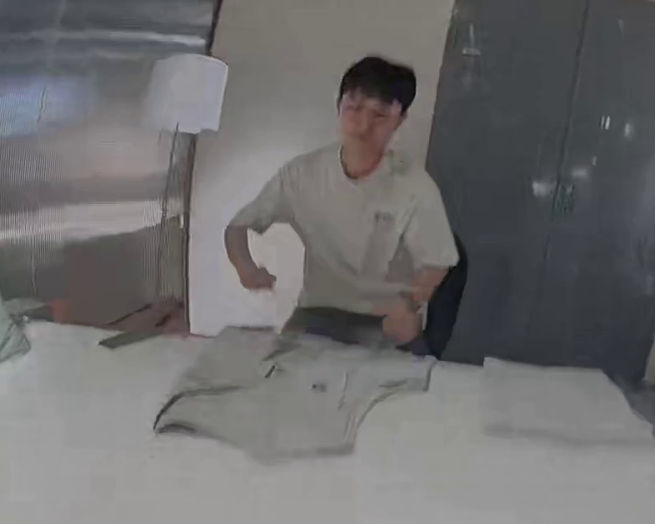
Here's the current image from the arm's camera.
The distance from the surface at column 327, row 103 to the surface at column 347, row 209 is five feet.
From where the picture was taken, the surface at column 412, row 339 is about four feet away.
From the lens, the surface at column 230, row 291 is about nine feet away.
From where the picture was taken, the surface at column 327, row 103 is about eight feet away.
